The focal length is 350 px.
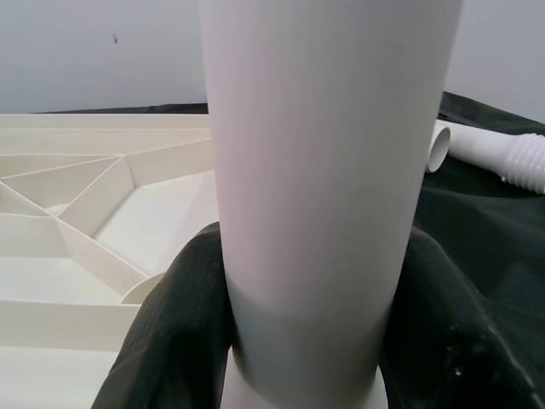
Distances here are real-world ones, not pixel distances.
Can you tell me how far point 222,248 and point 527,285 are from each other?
8.04 inches

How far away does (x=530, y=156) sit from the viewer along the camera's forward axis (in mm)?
292

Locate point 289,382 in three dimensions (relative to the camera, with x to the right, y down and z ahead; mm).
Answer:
(3, 36, 67)

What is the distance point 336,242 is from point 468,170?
1.102 feet

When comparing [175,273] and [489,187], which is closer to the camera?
[175,273]

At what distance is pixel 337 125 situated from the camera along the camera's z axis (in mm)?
50

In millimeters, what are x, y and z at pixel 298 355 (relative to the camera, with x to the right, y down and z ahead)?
(5, 29, 63)

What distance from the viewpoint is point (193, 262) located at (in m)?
0.065

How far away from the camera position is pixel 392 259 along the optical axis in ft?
0.189

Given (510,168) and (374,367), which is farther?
(510,168)

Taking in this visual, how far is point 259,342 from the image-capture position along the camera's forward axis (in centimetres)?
6.4

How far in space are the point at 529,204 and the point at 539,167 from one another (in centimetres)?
3.8

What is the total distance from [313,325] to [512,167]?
32.2 cm

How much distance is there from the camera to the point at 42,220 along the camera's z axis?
21.5 centimetres

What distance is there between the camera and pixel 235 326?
0.217 ft

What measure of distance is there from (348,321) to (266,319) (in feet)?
0.047

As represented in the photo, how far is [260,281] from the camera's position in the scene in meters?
0.058

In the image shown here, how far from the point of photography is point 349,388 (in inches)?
2.70

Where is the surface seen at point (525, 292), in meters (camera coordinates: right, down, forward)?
(0.140, 0.051, 0.188)

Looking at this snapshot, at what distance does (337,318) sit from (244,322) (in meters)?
0.017
